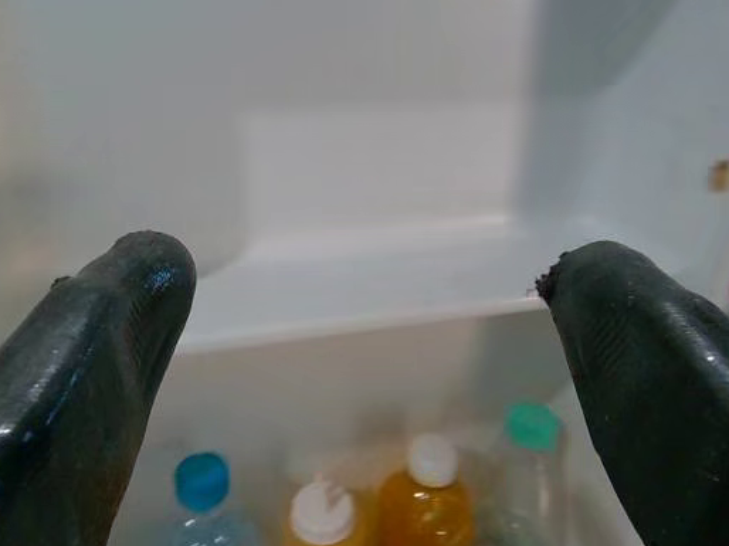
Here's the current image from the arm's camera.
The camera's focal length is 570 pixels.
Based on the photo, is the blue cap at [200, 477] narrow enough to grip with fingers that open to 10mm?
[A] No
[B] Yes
[A] No

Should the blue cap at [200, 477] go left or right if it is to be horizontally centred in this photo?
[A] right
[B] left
[A] right

